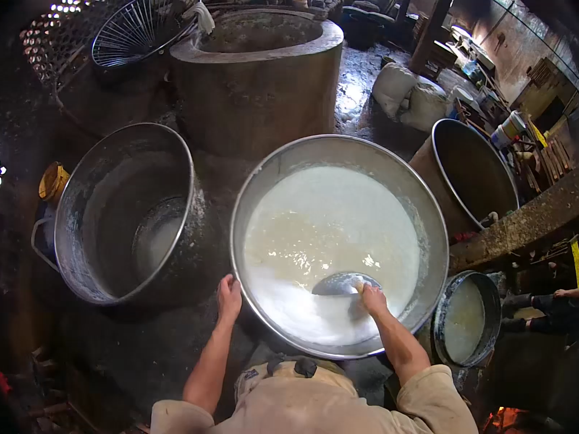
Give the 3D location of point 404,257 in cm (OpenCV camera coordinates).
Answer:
(47.3, 16.5, 82.7)

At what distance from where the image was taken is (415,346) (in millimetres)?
361

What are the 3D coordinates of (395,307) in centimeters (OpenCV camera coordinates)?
(41.4, 35.4, 75.1)

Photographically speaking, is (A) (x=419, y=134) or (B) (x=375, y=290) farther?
(A) (x=419, y=134)

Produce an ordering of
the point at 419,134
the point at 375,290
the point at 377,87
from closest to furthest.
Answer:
1. the point at 375,290
2. the point at 377,87
3. the point at 419,134

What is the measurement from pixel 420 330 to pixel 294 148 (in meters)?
0.859

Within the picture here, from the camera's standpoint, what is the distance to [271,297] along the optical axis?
30.87 inches

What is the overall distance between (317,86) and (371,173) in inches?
27.85

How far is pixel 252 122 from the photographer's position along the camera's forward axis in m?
1.187

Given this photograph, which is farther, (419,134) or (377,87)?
(419,134)

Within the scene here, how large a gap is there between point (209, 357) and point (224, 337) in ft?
0.195

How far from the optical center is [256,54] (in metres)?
0.845

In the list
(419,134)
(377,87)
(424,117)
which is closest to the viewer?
(424,117)

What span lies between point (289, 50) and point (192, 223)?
922 millimetres

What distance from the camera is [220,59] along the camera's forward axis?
0.820 metres

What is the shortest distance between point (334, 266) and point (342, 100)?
184.3 centimetres

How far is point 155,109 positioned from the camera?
66.34 inches

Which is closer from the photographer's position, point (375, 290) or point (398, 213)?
point (375, 290)

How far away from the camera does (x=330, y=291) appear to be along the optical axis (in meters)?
0.722

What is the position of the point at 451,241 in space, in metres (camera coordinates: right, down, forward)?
(0.785, 0.116, 0.869)

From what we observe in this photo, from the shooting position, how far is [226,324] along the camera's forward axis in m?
0.436

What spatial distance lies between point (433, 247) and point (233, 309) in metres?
0.748

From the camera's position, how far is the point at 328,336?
2.179 feet
